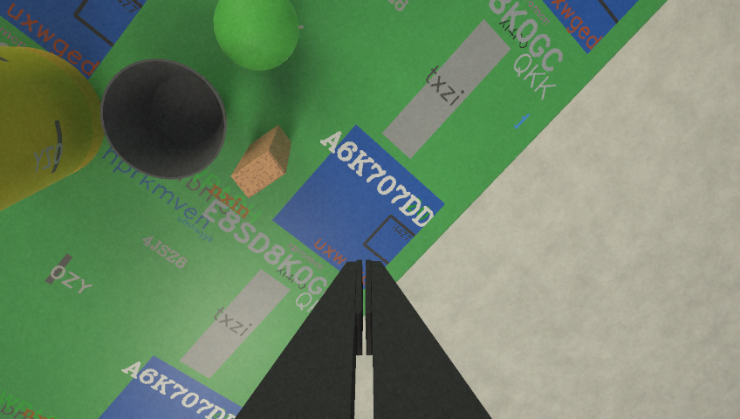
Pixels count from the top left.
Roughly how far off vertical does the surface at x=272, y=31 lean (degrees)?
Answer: 64 degrees
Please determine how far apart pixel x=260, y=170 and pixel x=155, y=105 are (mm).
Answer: 93 millimetres
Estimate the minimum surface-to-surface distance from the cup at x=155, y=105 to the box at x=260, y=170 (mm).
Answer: 10 millimetres
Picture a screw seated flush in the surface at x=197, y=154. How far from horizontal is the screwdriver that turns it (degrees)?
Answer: 11 degrees
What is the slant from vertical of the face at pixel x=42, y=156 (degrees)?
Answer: 0 degrees
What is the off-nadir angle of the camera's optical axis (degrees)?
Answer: 20 degrees
